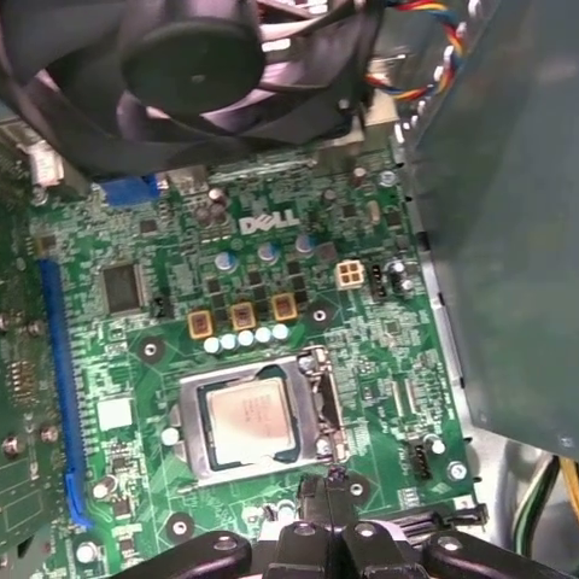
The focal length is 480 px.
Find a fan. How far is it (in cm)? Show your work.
Position in the image: (139, 87)
Opposite edges: (9, 88), (366, 88)
Apparent size = 366 - 9 = 357 px
Physical size ≈ 9.7 cm
Depth = focal length · physical size / apparent size = 480 · 9.7 / 357 = 13.0 cm
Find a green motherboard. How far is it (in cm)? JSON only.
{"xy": [238, 326], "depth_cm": 20.3}
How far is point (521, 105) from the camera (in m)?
0.130
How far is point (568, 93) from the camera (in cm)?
11.1
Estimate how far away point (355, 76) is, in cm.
14.0
